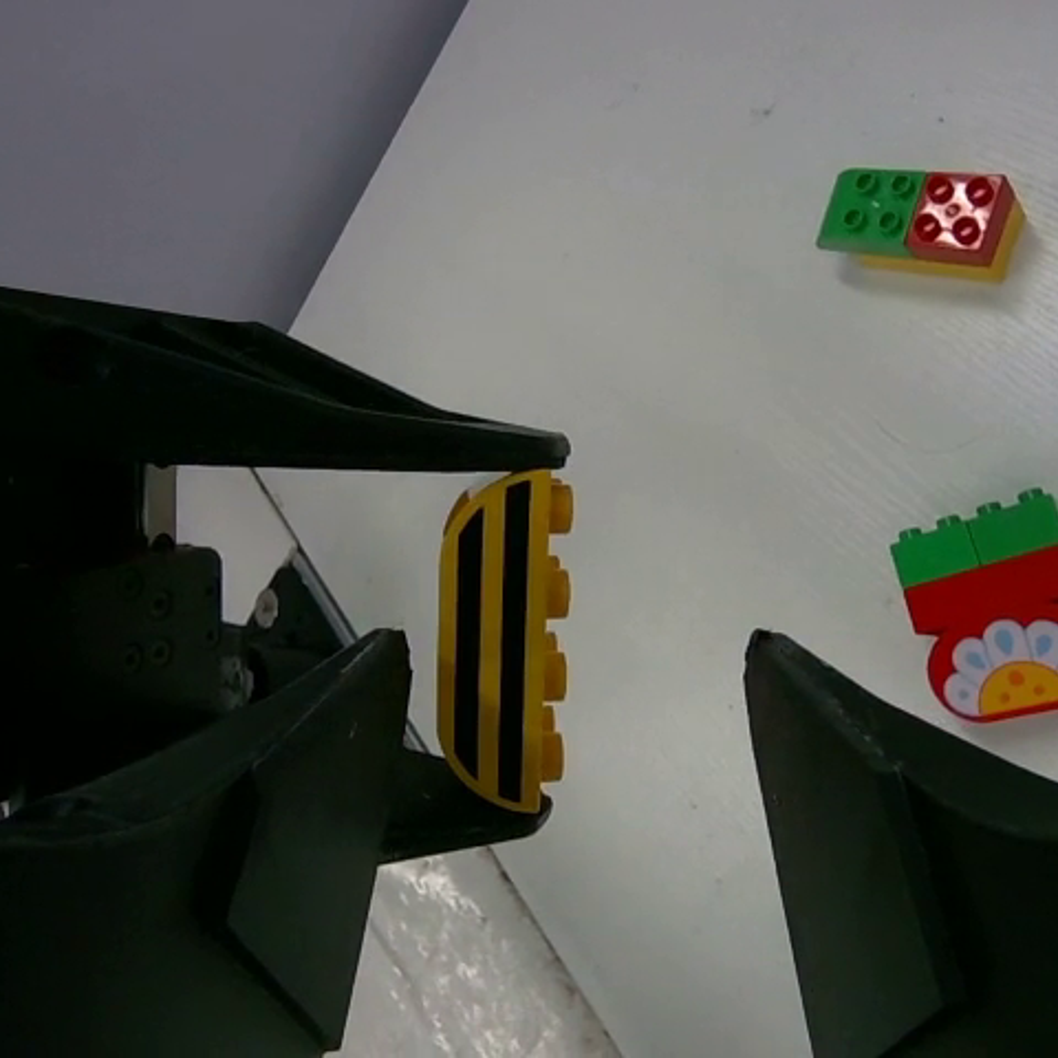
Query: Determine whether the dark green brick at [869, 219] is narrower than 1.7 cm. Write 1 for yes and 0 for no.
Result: 0
